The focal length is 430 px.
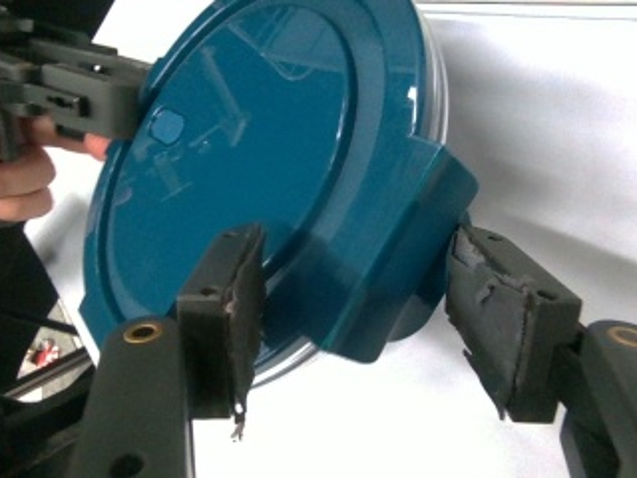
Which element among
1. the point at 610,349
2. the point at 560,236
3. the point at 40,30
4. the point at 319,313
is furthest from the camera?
the point at 40,30

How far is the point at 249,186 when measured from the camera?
10.9 centimetres

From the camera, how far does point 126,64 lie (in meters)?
0.211

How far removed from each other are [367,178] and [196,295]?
0.131 ft

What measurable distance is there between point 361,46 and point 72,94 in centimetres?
13.5

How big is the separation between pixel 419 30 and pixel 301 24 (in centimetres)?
4.4

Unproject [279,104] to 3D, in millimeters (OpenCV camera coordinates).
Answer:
(-10, -35, 113)

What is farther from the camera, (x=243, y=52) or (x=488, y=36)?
(x=488, y=36)

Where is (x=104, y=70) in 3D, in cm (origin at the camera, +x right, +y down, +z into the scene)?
(-10.7, -8.4, 21.3)

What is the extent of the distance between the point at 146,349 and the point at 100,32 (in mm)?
514

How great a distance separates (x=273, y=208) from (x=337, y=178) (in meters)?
0.017

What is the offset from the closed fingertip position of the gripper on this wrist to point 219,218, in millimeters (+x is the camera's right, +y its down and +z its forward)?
(-34, -12, 2)

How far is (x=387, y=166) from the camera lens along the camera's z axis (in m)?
0.083

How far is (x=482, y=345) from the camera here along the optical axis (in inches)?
3.12

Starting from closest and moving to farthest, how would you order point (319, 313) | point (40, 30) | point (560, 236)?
point (319, 313)
point (560, 236)
point (40, 30)

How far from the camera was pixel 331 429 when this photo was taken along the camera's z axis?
0.522 feet

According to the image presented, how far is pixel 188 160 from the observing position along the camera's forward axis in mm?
141

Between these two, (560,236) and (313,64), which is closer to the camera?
(313,64)

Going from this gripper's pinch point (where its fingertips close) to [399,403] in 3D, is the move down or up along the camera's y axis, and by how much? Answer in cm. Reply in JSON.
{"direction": "down", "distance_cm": 4.9}

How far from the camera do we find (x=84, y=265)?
16.5 cm

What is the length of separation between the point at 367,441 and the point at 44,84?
0.191 metres

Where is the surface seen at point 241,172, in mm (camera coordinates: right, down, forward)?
(-20, -18, 114)

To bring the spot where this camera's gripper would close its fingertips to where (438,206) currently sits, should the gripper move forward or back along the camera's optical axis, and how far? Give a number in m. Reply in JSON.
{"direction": "back", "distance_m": 0.032}

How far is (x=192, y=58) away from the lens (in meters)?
0.168

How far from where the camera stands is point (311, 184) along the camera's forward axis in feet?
0.308

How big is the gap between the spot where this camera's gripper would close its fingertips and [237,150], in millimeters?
44
